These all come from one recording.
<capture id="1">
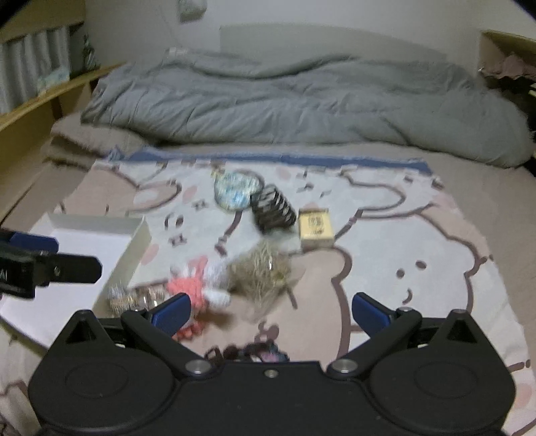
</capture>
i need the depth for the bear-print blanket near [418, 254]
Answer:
14.1 inches
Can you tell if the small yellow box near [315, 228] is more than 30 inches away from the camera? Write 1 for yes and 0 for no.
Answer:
0
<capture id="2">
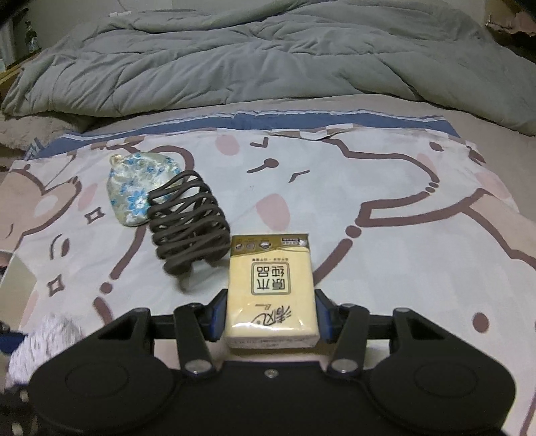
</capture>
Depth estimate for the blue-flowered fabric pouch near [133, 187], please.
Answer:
9.1 inches
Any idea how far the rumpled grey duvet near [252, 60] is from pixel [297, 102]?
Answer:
5.6 inches
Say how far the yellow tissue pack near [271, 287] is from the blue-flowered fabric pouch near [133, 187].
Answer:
7.7 inches
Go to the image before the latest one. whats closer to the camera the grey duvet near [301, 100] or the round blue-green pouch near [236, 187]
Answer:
The round blue-green pouch
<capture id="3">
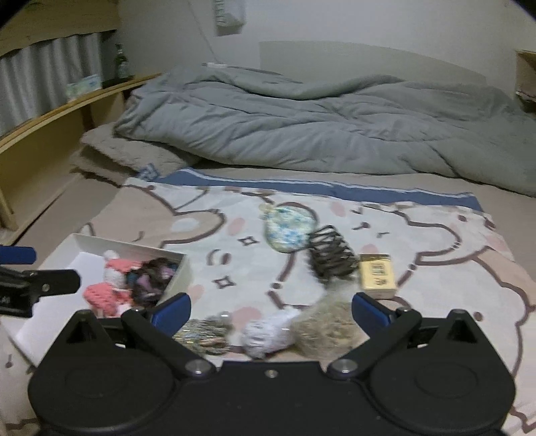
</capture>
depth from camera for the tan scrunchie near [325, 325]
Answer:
10.1 inches
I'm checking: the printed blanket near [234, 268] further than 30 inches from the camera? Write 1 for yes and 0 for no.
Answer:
0
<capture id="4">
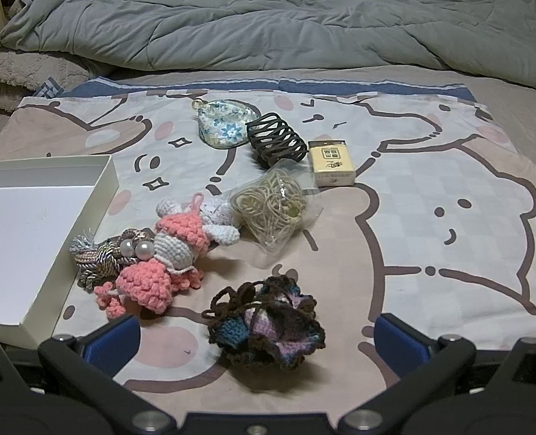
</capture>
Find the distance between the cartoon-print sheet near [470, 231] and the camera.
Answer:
15.0 inches
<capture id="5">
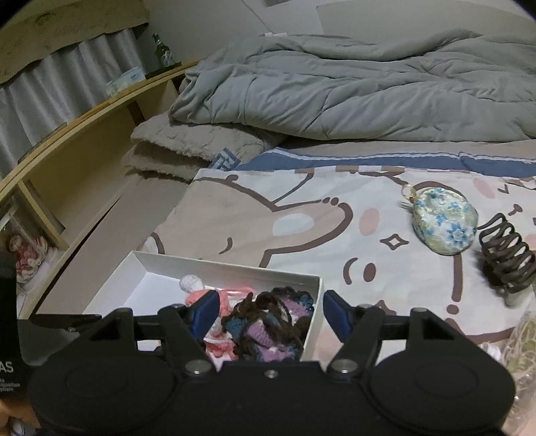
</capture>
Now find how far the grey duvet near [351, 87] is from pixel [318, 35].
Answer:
18.8 inches
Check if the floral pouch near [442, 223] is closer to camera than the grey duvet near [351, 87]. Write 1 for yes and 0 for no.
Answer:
1
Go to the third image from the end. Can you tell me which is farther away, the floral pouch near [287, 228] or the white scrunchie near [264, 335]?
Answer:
The floral pouch
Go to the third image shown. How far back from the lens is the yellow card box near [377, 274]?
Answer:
13.4 inches
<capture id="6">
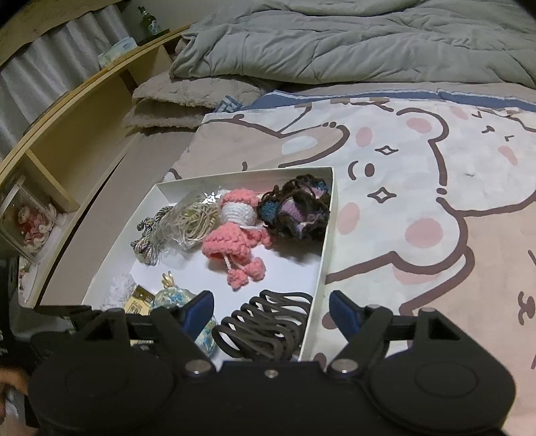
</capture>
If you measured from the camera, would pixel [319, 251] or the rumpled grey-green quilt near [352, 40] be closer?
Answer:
Pixel [319, 251]
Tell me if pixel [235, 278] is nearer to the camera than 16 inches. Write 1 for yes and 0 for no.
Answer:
1
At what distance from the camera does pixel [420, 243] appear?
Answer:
9.1 inches
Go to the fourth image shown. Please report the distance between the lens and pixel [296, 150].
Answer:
18.1 inches
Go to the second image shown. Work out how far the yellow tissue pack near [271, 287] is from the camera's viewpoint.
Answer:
5.1 inches
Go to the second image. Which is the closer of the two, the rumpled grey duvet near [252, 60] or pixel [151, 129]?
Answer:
Pixel [151, 129]
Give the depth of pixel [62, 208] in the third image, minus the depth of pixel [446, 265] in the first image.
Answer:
10.0 inches
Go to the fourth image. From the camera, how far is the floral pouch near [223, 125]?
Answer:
20.4 inches
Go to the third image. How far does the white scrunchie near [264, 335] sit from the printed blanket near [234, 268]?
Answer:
6.0 inches
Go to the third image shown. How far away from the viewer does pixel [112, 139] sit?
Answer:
25.4 inches
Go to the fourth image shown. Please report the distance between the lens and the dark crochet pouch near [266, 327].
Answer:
10.3 inches
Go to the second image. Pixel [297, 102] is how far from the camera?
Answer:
16.8 inches
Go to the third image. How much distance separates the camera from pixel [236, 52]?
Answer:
37.9 inches
